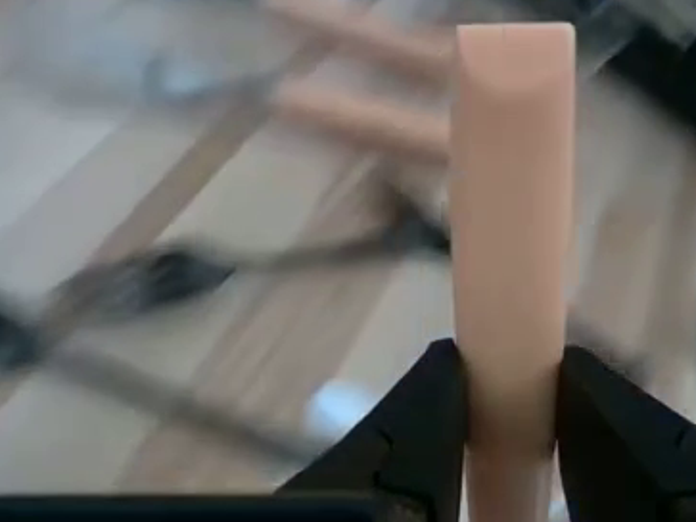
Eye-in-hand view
Operator: Guess how far the orange fork at 512,223 is from the lens.
[A] 8.9 cm
[B] 4.4 cm
Robot: [A]
Operator: Point 114,509 closer than point 562,440?
[A] Yes
[B] No
Robot: [A]
Operator: Can you tell how far point 409,438 is from the camera?
[A] 7.1 cm
[B] 3.8 cm
Robot: [A]
Operator: Which one is less deep in the scene, point 576,2 or point 238,484?
[A] point 238,484
[B] point 576,2
Robot: [A]
Operator: Distance of point 443,58 from the lens?
[A] 75.6 cm
[B] 16.9 cm
[C] 35.8 cm
[D] 8.0 cm
Robot: [C]
Operator: How far into the scene is point 284,308, counting from the camera?
[A] 13.3 cm
[B] 26.4 cm
Robot: [B]
Operator: What's the 3D distance point 238,484 to the orange fork at 512,223?
[A] 30.2 cm
[B] 17.2 cm
Robot: [B]
